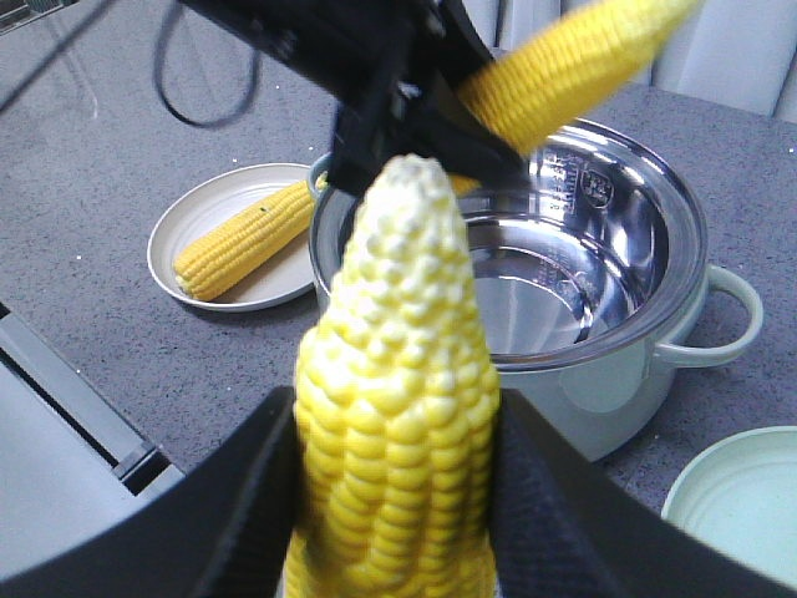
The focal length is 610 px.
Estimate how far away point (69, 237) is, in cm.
62.7
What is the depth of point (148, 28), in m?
0.971
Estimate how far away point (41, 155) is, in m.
0.744
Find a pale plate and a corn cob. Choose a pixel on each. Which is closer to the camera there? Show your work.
Pale plate: at (219, 198), depth ≈ 62.7 cm
Corn cob: at (396, 376), depth ≈ 9.8 cm
Comparison: 9.8 < 62.7
Answer: corn cob
